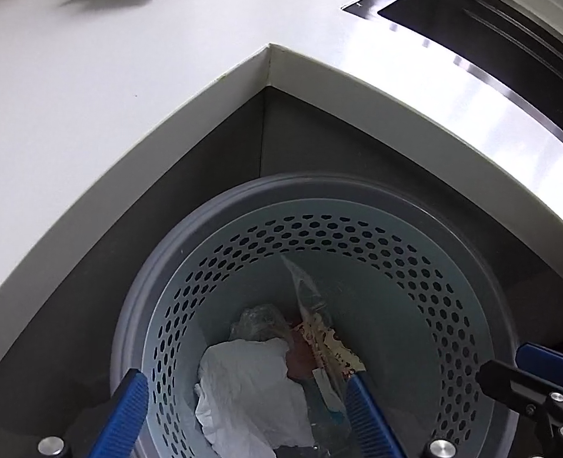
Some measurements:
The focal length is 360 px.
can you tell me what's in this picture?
a round gray bin with a perforated band holds some crumpled white and clear trash, tucked under the corner of a white countertop, with blue and black gripper parts at the bottom edge.

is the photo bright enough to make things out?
yes, it's lit well enough to see things clearly, with a bright shine on the white surface at the top right.

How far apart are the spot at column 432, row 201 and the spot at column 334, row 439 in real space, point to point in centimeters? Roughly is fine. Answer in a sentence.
A straight line from the spot at column 432, row 201 to the spot at column 334, row 439 would be 29 centimetres long.

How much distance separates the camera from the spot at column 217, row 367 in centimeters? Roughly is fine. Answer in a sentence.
As far as I can tell, the spot at column 217, row 367 is 33 centimetres from the camera.

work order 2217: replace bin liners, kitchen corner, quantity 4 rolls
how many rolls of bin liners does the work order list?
4 rolls

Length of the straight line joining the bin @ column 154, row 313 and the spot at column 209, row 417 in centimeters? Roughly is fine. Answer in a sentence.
The distance of the bin @ column 154, row 313 from the spot at column 209, row 417 is about 15 centimetres.

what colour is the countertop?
white

